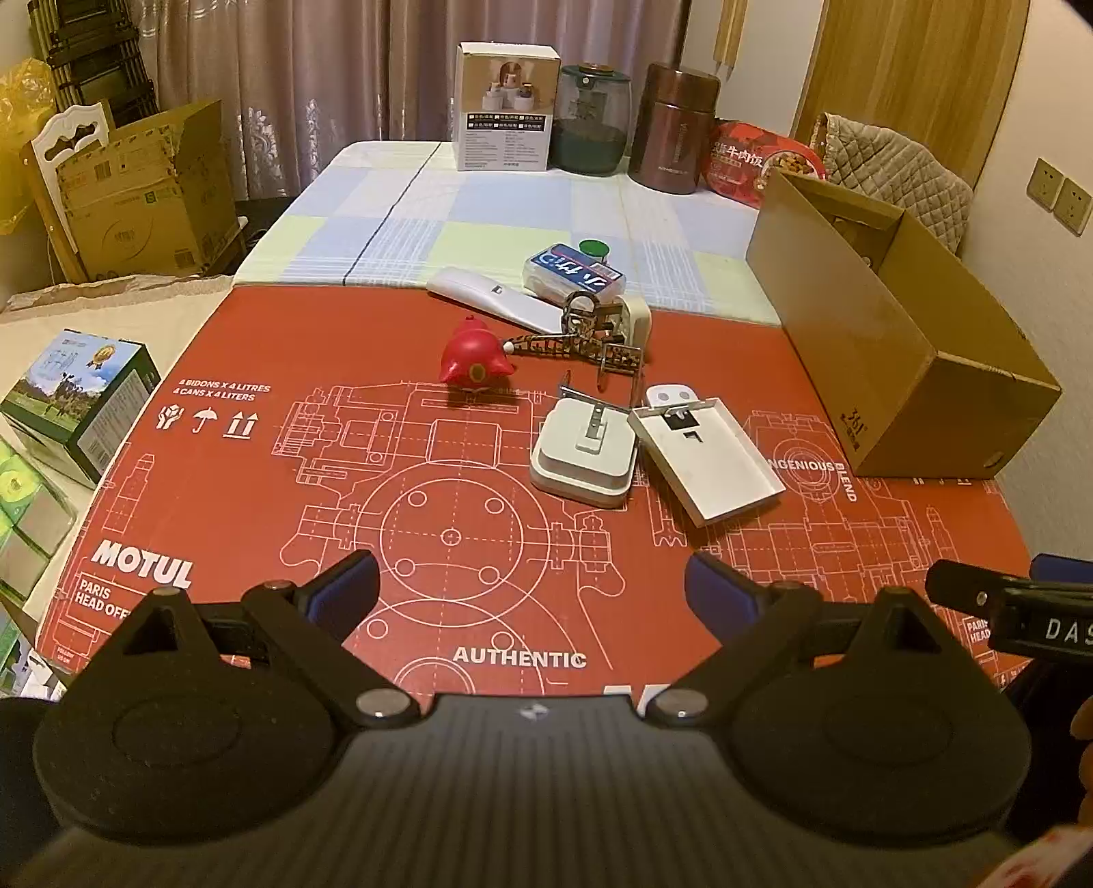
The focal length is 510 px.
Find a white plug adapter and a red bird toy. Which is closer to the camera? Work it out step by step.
White plug adapter: pixel (585, 455), depth ≈ 30.8 cm
Red bird toy: pixel (472, 363), depth ≈ 34.5 cm
Depths: 30.8 < 34.5
Answer: white plug adapter
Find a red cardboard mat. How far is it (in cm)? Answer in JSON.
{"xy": [274, 520], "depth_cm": 28.6}
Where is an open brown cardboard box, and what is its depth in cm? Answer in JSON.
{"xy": [889, 342], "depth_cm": 30.5}
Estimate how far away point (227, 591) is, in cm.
24.9
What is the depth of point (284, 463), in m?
0.32
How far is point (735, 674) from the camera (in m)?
0.07
